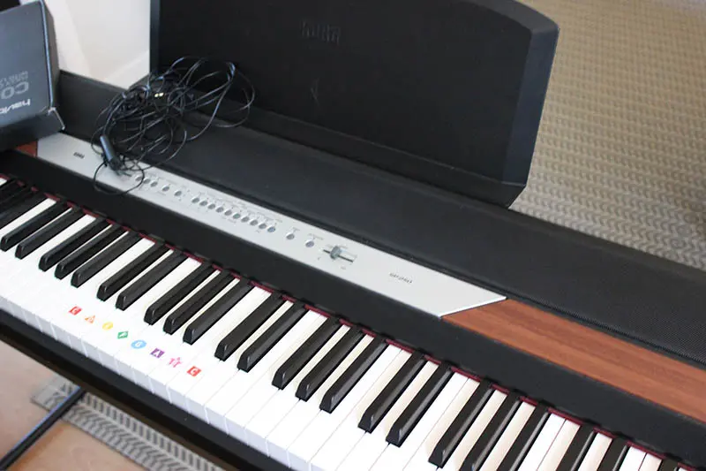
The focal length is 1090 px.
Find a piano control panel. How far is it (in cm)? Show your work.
Position in the image: (278, 233)
Edge pixels: (38, 145), (497, 300)
Span in pixels = √((497 − 38)² + (300 − 145)²) = 484 px
True span ≈ 50.1 cm
Distance = focal length × true span ÷ span in pixels = 1090 × 50.1 ÷ 484 = 112.8 cm
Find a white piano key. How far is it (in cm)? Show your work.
Position in the image: (304, 413)
Edge pixels: (271, 455), (359, 342)
Span in pixels = √((359 − 271)² + (455 − 342)²) = 143 px
True span ≈ 13.2 cm
Distance = focal length × true span ÷ span in pixels = 1090 × 13.2 ÷ 143 = 100.6 cm
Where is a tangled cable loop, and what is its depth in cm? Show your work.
Position in the image: (168, 114)
Edge pixels: (94, 172), (241, 73)
Span in pixels = √((241 − 94)² + (172 − 73)²) = 177 px
True span ≈ 20.3 cm
Distance = focal length × true span ÷ span in pixels = 1090 × 20.3 ÷ 177 = 125.0 cm
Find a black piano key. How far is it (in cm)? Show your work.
Position in the image: (461, 424)
Edge pixels: (434, 464), (490, 383)
Span in pixels = √((490 − 434)² + (464 − 383)²) = 98 px
True span ≈ 9.0 cm
Distance = focal length × true span ÷ span in pixels = 1090 × 9.0 ÷ 98 = 100.1 cm
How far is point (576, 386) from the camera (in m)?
0.992
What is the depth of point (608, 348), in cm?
100.4
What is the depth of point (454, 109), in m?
1.095
